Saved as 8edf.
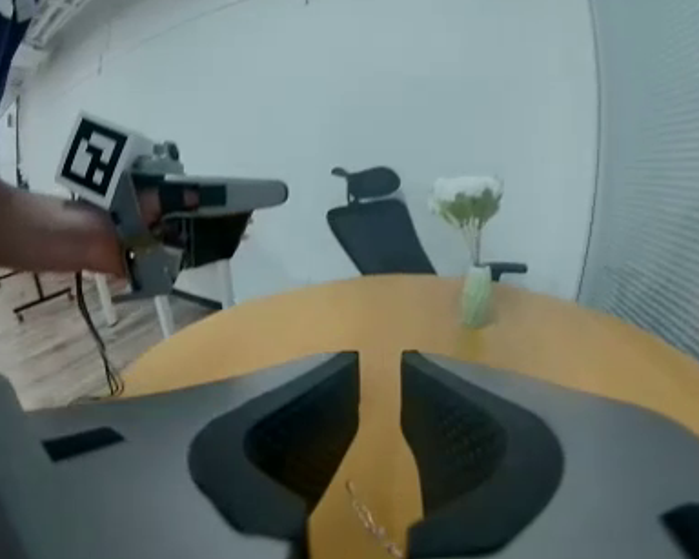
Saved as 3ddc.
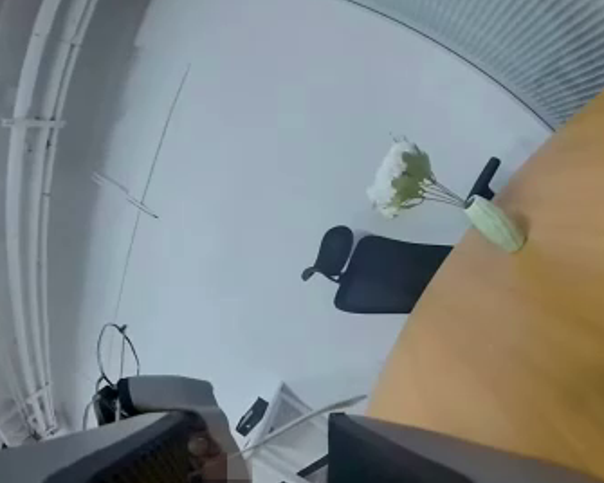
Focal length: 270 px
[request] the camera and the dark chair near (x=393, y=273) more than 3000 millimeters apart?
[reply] nope
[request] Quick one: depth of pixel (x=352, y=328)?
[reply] 1463 millimeters
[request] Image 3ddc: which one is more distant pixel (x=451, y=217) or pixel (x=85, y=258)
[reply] pixel (x=85, y=258)
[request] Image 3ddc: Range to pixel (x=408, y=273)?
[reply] 1066 millimeters
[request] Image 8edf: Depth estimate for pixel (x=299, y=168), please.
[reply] 1388 millimeters
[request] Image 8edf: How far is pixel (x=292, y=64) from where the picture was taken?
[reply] 1167 millimeters
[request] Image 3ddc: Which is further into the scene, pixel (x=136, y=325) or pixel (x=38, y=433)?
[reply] pixel (x=38, y=433)
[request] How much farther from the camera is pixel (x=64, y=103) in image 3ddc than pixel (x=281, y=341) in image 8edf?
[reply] 642 millimeters
